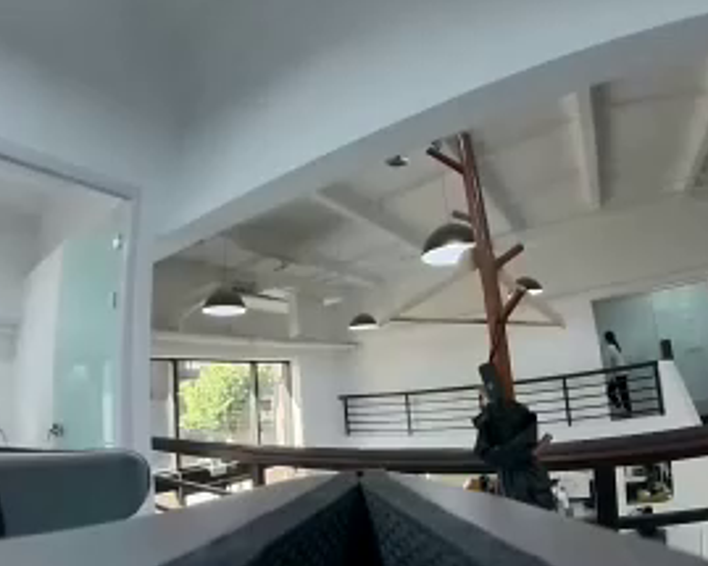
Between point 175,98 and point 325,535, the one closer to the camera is point 325,535.
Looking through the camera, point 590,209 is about 551 cm away.
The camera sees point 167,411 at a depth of 570 cm.
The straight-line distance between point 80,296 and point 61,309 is 32 cm.
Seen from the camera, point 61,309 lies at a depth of 245 cm.
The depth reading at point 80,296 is 232 cm.
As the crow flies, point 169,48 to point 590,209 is 585 cm.
